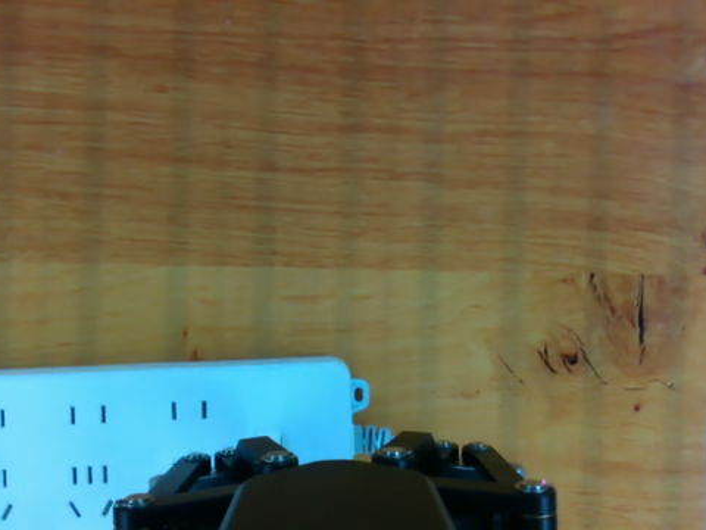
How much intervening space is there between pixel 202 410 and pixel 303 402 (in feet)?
0.143

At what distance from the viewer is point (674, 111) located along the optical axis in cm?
32.8

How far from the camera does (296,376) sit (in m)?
0.287

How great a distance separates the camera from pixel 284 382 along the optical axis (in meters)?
0.287

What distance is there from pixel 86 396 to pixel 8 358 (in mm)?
55

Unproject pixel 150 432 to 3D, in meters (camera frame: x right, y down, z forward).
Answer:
(-0.086, 0.071, 0.282)

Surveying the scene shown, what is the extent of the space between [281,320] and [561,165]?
6.06 inches

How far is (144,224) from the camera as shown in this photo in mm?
312

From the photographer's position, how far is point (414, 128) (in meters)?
0.321

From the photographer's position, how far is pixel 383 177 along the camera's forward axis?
31.9cm

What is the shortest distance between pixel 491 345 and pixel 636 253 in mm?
83

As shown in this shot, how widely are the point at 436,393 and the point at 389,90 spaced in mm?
147

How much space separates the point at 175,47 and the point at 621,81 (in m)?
0.214

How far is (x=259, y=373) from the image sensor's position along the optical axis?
11.28 inches

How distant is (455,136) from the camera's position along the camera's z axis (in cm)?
32.2

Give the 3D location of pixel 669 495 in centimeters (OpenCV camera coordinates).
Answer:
(15.3, 11.1, 32.4)

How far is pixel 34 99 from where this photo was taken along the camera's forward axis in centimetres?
31.0

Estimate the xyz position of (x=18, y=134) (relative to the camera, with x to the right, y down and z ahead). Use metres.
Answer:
(-0.156, -0.061, 0.309)
